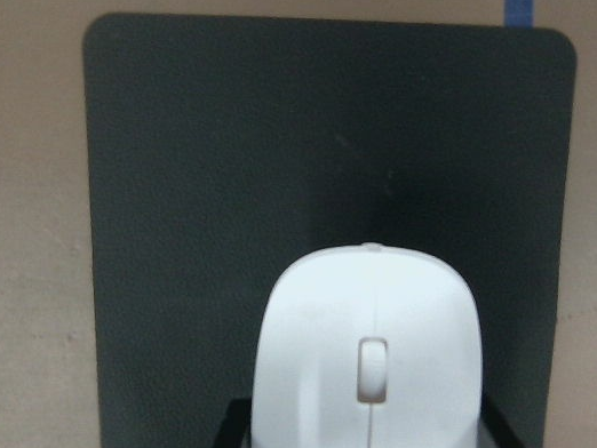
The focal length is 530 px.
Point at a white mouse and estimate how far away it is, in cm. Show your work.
Pixel: (367, 393)
Edge pixels: (255, 374), (480, 374)
Size in pixels = 480 - 255 = 225 px
Physical size ≈ 5.8 cm
Distance = focal length · physical size / size in pixels = 530 · 5.8 / 225 = 13.7 cm
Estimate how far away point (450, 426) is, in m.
0.135
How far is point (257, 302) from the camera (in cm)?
18.6
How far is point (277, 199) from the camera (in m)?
0.181
